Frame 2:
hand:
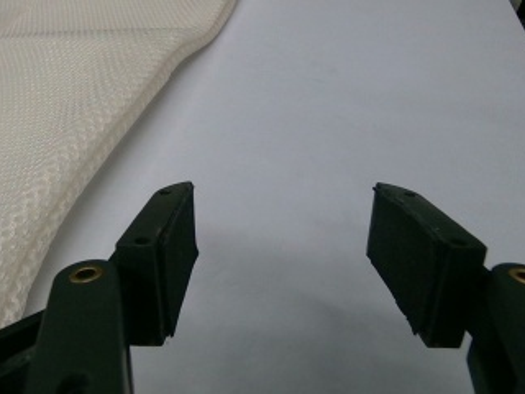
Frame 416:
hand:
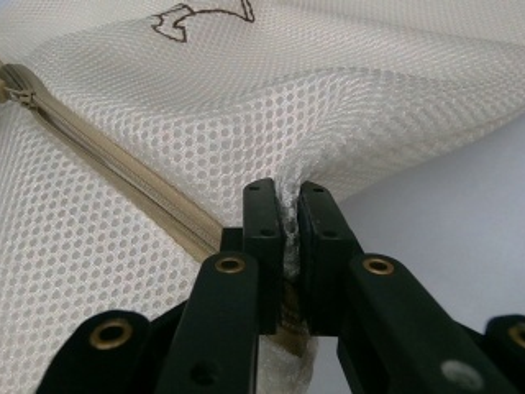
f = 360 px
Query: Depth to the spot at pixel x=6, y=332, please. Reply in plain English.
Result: Close to 10.7 centimeters.
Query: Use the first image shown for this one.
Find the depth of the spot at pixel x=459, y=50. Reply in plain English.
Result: The camera is 22.7 centimeters from the spot at pixel x=459, y=50.
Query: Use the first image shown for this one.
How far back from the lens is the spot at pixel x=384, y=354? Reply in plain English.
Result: The camera is 11.5 centimeters from the spot at pixel x=384, y=354.
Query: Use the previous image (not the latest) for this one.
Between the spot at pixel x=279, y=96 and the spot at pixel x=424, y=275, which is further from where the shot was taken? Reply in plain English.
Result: The spot at pixel x=279, y=96 lies farther out.
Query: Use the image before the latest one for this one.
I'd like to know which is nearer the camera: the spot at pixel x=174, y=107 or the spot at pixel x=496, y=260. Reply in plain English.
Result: The closer one is the spot at pixel x=496, y=260.
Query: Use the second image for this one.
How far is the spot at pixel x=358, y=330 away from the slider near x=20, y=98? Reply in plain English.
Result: approx 18.3 centimeters
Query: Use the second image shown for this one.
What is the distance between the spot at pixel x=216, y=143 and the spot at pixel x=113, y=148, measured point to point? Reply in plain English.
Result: 4.4 centimeters
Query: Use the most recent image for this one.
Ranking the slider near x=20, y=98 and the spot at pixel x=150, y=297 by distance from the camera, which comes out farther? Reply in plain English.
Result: The slider near x=20, y=98 is further.
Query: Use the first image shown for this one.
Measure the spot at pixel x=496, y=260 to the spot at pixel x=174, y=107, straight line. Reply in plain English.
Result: My estimate is 16.8 centimeters.
